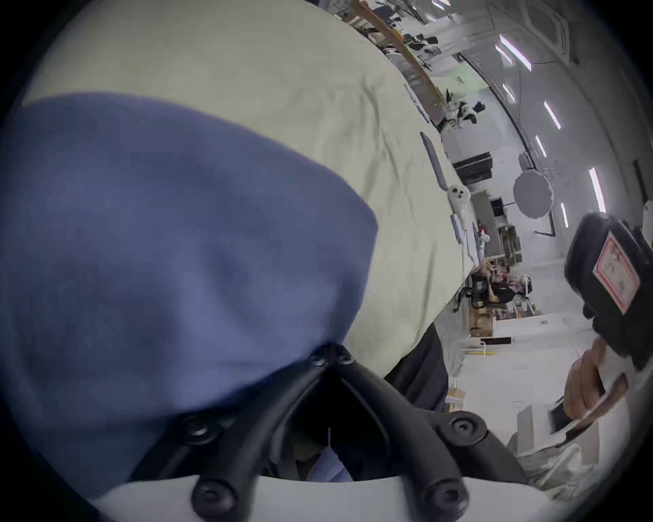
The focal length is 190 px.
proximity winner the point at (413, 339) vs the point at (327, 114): the point at (327, 114)
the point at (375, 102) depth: 25.1 cm
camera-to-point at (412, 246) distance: 23.7 cm
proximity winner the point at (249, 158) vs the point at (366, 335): the point at (249, 158)
